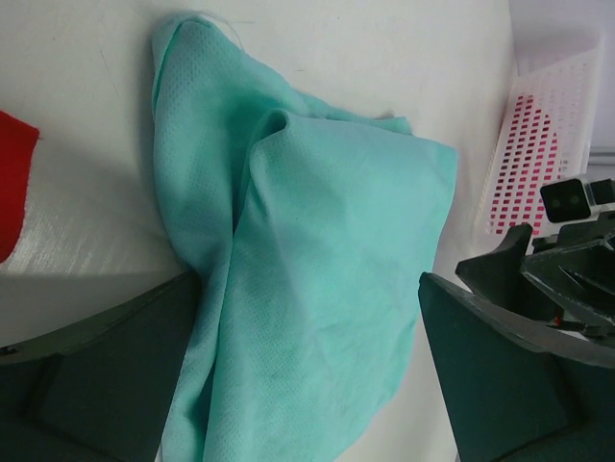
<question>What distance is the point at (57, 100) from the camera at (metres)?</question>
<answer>Roughly 0.104 metres.</answer>
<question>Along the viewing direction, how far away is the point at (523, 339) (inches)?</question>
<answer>It's roughly 3.2 inches from the lens.</answer>
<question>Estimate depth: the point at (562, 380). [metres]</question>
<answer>About 0.064 metres from the camera.</answer>
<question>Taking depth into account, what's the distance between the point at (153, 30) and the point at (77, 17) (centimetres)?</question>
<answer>I'd say 2.3 centimetres.</answer>
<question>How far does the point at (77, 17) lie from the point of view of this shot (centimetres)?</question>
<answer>Estimated at 10.5 centimetres.</answer>
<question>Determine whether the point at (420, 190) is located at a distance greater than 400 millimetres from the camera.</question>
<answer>no</answer>
